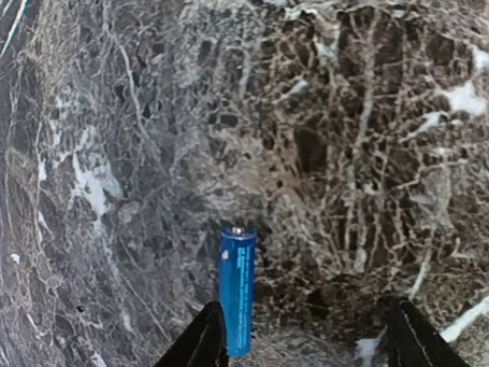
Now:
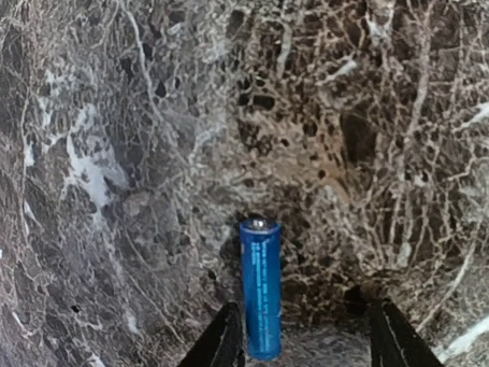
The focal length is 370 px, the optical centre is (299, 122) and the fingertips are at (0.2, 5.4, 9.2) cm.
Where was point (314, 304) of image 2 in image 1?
[280, 306]
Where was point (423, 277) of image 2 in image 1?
[381, 283]
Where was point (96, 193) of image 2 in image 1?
[96, 203]
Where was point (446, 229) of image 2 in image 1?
[399, 236]
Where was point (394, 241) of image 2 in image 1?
[350, 247]
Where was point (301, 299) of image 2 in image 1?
[268, 301]
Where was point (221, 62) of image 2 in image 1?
[194, 87]
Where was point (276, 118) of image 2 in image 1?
[240, 134]
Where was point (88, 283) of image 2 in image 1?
[91, 285]
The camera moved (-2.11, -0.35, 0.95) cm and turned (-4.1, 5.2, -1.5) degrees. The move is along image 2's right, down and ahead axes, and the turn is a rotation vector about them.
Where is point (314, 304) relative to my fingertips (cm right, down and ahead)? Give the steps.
In image 1: (280, 306)
Lens distortion: noticeable, but triangulation still works here
Corrected for the turn = (280, 306) rotated by (4.1, -5.2, 1.5) degrees = (243, 275)
Disparity in x = 243 - 314 = -71 px
Pixels from centre = 243 - 299 = -56 px
Depth = (focal length * move right - pixels from centre * move ahead) / disparity = (370 * (-2.11) - (-56) * 0.95) / (-71) = (-780.7 - (-53.2)) / (-71) = -727.5 / (-71) = 10.2 cm
Right of the camera ~ 0.5 cm
Down from the camera ~ 5.4 cm
From the fingertips = (right, down, depth) - fingertips = (0.5, 5.4, 10.2) - (0.2, 5.4, 9.2) = (0.3, 0.0, 1.0) cm
Is that point where the fingertips would close? maybe
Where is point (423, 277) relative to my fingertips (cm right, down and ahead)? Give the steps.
In image 1: (381, 283)
Lens distortion: too large to triangulate
Estimated depth ~ 9.2 cm
Right of the camera ~ 3.4 cm
Down from the camera ~ 4.3 cm
From the fingertips = (right, down, depth) - fingertips = (3.4, 4.3, 9.2) - (0.2, 5.4, 9.2) = (3.2, -1.1, 0.0) cm
Is that point where the fingertips would close? maybe
